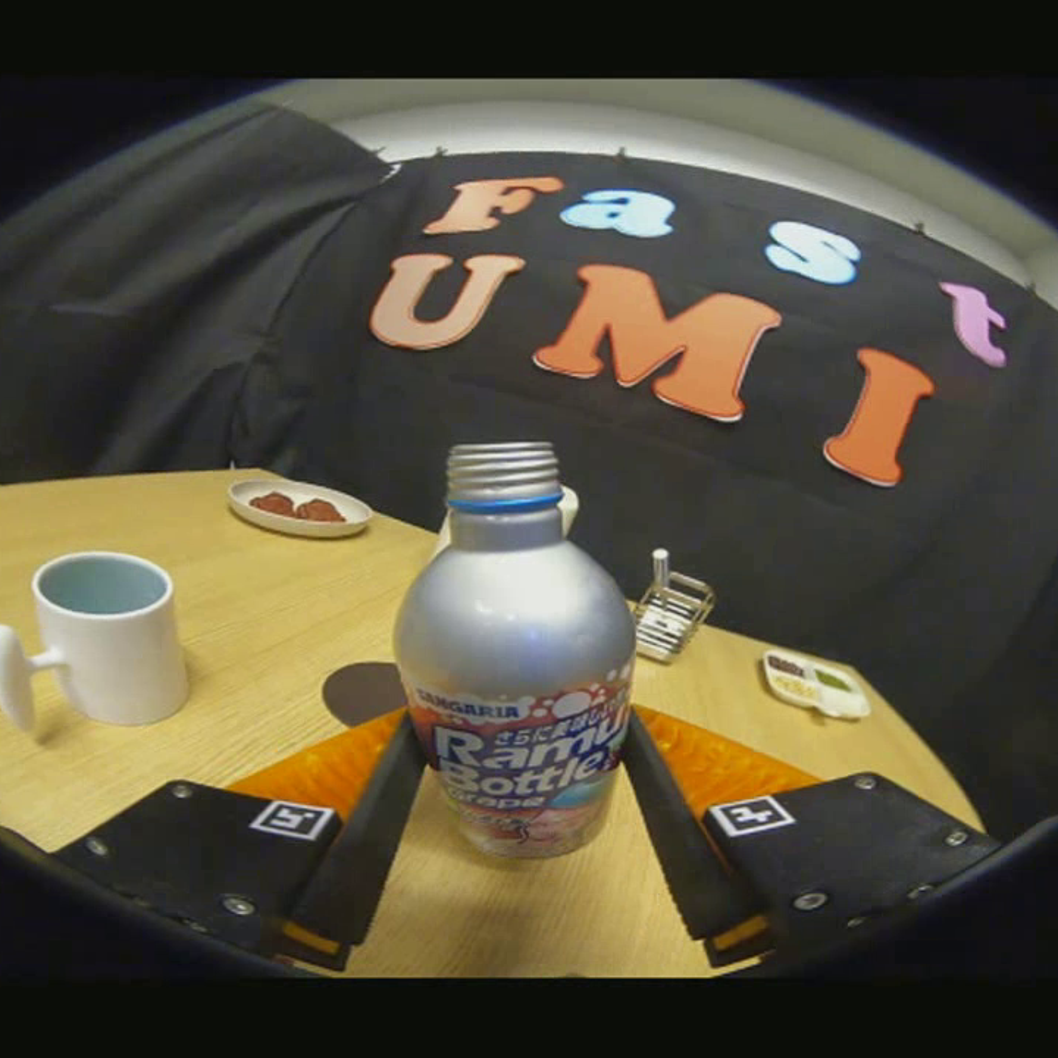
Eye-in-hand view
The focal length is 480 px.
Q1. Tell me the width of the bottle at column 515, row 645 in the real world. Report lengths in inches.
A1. 2 in

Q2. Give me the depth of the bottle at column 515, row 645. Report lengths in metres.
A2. 0.10 m

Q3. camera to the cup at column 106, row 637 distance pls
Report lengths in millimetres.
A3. 141 mm

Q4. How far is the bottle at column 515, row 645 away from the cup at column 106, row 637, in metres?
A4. 0.17 m

